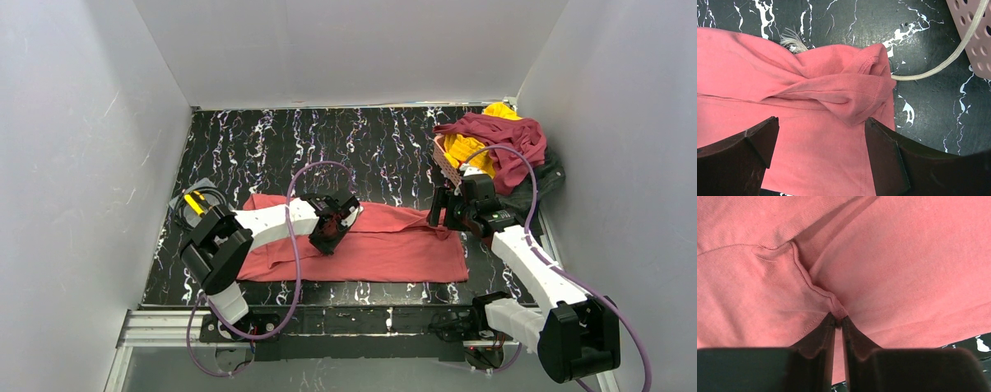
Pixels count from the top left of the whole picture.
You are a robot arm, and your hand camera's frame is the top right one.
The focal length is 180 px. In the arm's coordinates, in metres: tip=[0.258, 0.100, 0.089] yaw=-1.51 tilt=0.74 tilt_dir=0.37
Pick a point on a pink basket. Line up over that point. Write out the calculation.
Pink basket: at (978, 37)
Spot straight below the gripper: (832, 109)
Gap right in the image ≈ 0.125 m
Gap up in the image ≈ 0.068 m
Image right, in the arm's axes = (cos(yaw), sin(yaw)) = (cos(-1.51), sin(-1.51)) = (0.061, -0.998)
Image up, in the arm's axes = (-sin(yaw), cos(yaw)) = (0.998, 0.061)
Move = gap right · image right + gap up · image up = 0.125 · (0.061, -0.998) + 0.068 · (0.998, 0.061) = (0.075, -0.121) m
New position = tip + move = (0.258, 0.100) + (0.075, -0.121) = (0.333, -0.021) m
Length of the move = √(0.075² + (-0.121)²) = 0.142 m
Lined up to begin with (within 0.02 m)? 0.142 ≥ 0.02, so no
